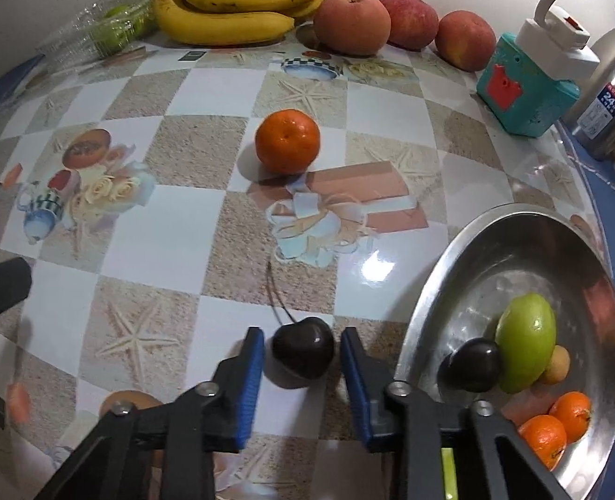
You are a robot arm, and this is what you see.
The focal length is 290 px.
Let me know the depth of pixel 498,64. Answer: About 186 millimeters.
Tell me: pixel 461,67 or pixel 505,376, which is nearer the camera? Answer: Pixel 505,376.
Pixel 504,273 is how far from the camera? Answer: About 152 millimeters.
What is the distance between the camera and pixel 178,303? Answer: About 132 millimeters.
